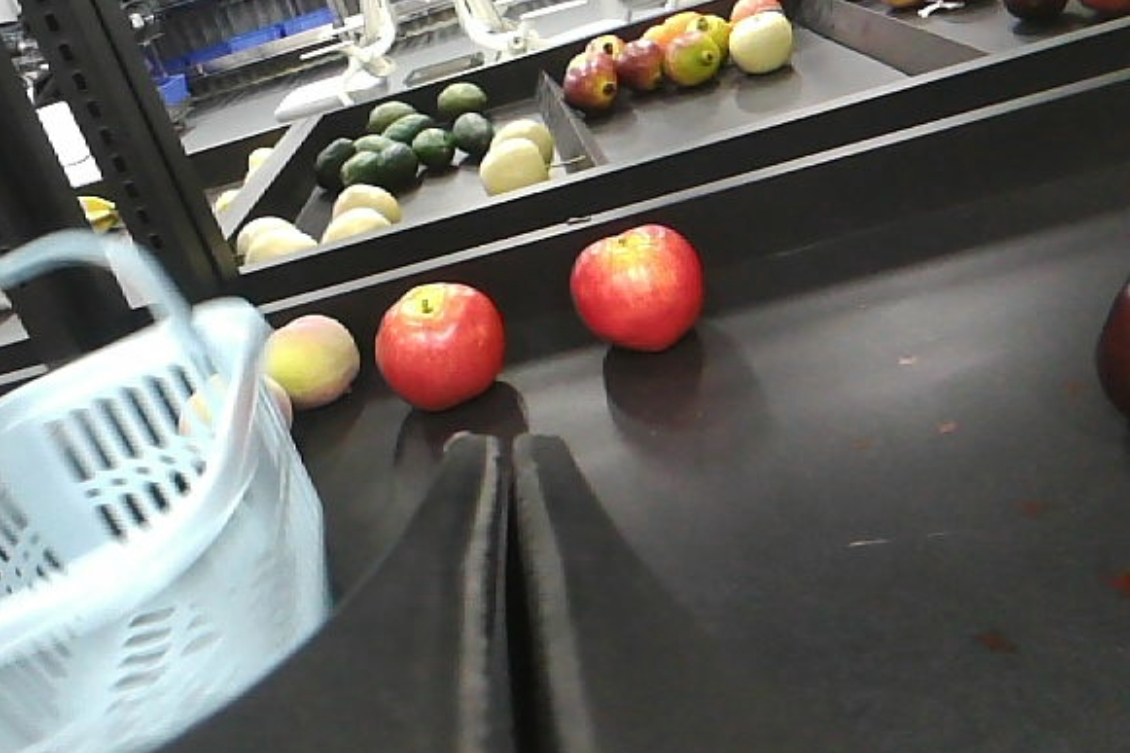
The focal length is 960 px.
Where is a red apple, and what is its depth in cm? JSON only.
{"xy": [635, 285], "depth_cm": 68.4}
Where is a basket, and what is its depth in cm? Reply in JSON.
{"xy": [107, 592], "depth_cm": 34.9}
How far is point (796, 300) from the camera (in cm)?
72.9
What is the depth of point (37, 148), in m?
0.88
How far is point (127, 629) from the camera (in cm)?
36.0
